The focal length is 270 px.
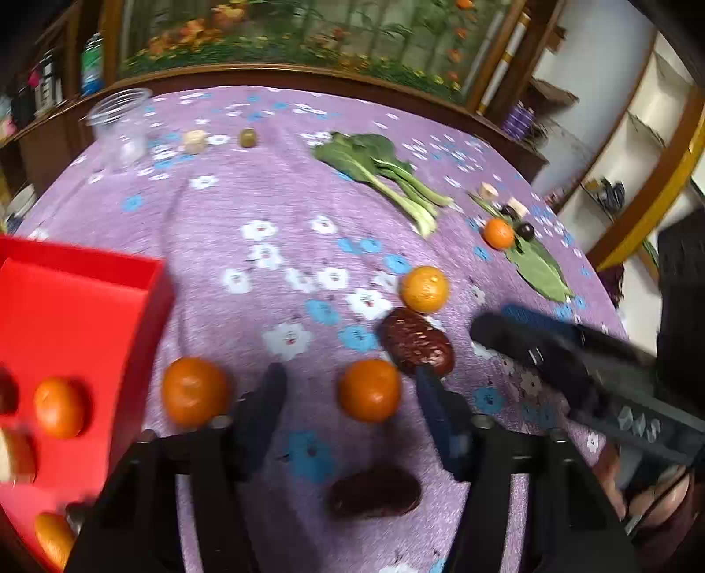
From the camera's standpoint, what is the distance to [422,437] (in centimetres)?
13.6

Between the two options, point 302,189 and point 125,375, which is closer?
point 125,375

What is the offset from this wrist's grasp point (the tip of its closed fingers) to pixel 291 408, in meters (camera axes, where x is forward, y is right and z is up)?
(-0.001, -0.031, -0.023)

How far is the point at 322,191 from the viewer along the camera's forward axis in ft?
0.785

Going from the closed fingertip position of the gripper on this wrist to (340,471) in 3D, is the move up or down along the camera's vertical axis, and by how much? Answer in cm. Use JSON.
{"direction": "down", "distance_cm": 5.3}

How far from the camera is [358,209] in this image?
0.235m

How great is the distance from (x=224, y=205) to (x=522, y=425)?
0.958 feet

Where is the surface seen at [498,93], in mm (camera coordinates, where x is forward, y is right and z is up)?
(1061, 848, 1181)

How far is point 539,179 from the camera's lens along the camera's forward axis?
1295 mm

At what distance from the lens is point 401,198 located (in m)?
0.246

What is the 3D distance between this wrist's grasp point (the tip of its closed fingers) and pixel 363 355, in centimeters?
2.9

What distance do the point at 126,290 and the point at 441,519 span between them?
0.236 metres

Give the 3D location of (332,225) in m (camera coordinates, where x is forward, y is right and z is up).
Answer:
(0.207, -0.015, 0.056)

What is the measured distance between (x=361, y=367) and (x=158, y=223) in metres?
0.189

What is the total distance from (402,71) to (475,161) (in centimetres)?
93.6

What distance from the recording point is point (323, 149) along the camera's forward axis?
0.271 metres

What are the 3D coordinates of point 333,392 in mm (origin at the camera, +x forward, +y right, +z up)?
(140, -10, -52)

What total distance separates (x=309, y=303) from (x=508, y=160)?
1565 millimetres

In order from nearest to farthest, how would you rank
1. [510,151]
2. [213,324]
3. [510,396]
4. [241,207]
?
1. [213,324]
2. [510,396]
3. [241,207]
4. [510,151]

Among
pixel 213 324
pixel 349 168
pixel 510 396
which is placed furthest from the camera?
pixel 349 168

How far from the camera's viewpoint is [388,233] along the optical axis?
22.7 centimetres

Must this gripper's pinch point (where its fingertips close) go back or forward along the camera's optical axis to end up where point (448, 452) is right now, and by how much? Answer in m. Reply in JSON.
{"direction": "back", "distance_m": 0.060}

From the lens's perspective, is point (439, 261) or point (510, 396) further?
point (439, 261)

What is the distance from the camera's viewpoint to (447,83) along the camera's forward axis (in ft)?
3.245

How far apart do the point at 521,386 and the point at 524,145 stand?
1.566m

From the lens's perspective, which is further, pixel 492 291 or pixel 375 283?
pixel 492 291

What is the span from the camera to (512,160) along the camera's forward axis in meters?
1.196
